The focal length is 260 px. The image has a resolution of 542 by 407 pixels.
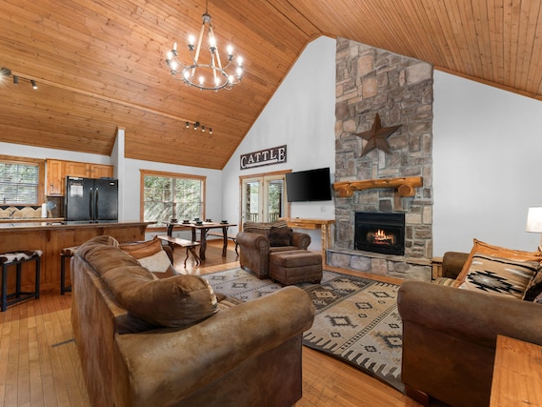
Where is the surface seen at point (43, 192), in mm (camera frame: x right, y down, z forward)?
(-5043, -256, 5544)

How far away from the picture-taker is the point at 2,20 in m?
3.51

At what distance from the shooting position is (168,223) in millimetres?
6086

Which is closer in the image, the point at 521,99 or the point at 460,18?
the point at 460,18

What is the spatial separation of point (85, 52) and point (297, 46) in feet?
13.8

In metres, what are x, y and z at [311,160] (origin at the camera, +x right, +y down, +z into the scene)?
(0.93, -0.99, 5.94)

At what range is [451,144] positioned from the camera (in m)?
4.09

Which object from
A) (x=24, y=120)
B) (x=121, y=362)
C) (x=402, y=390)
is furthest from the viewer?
(x=24, y=120)

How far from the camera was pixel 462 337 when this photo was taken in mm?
1406

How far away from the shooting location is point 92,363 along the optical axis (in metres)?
1.36

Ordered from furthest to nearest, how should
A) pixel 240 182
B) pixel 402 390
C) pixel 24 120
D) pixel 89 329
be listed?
pixel 240 182, pixel 24 120, pixel 402 390, pixel 89 329

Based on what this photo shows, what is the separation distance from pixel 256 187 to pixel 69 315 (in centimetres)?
529

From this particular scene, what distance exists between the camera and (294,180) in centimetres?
607

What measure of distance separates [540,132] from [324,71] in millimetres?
3829

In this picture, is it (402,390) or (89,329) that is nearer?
(89,329)

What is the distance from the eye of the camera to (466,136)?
3961mm

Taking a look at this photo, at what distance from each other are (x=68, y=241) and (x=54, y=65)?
119 inches

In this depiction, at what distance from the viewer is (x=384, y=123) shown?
4.76 meters

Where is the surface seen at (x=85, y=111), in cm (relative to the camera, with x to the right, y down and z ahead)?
(-376, -187, 509)

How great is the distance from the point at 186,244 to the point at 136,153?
354 centimetres

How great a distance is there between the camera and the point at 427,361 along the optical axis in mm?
1545

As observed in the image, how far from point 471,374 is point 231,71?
6056 mm

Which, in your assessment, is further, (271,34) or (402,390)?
(271,34)
